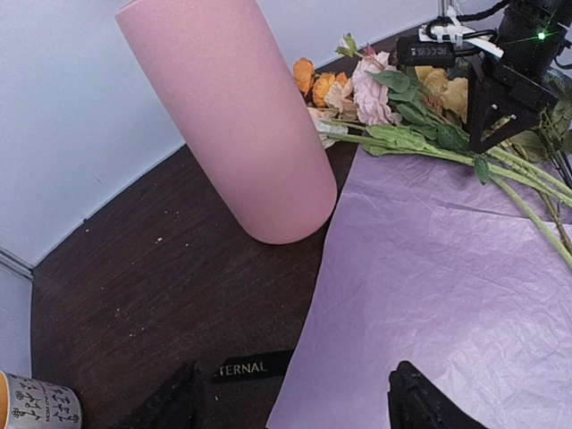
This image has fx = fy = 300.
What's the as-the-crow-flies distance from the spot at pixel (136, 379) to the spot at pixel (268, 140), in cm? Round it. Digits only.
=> 31
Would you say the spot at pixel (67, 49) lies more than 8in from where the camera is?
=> yes
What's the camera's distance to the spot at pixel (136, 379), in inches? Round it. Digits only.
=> 12
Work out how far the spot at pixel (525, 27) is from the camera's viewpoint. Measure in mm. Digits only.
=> 155
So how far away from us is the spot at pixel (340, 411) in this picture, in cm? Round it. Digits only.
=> 22
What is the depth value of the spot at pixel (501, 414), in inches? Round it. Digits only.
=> 7
